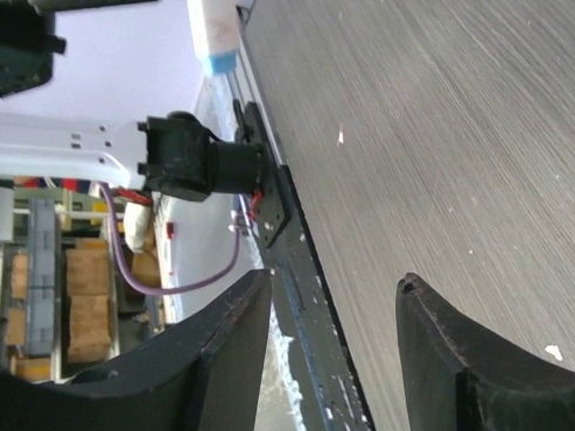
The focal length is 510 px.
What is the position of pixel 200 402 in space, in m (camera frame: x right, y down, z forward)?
(-0.013, 0.029, 0.079)

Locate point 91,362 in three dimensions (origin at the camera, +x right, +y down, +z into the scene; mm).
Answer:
(-1449, 1103, 3914)

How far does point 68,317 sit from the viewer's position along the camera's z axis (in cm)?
383.6

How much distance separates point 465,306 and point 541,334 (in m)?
0.06

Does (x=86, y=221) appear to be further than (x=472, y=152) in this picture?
Yes

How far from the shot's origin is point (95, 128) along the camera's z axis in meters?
0.53

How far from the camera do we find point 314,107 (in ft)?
1.75

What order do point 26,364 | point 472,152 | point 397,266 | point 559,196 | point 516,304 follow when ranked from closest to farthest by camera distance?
1. point 559,196
2. point 516,304
3. point 472,152
4. point 397,266
5. point 26,364

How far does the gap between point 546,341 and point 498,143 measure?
0.404ft

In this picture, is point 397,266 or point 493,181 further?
point 397,266

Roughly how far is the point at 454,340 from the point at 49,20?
303 mm

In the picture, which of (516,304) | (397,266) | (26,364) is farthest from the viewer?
(26,364)

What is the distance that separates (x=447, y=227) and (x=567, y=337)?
11.1 cm

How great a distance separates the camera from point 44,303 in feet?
12.21

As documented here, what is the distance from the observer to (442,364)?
79mm

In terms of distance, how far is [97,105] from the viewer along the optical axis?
34.52 inches

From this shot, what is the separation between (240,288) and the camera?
0.13 m

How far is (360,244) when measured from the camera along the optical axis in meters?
0.44

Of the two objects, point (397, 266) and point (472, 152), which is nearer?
point (472, 152)

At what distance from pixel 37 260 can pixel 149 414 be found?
4.26m

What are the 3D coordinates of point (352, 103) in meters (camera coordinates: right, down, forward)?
(0.061, -0.104, 0.465)

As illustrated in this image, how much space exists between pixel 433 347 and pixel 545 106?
0.24 metres

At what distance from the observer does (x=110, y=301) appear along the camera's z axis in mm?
4013
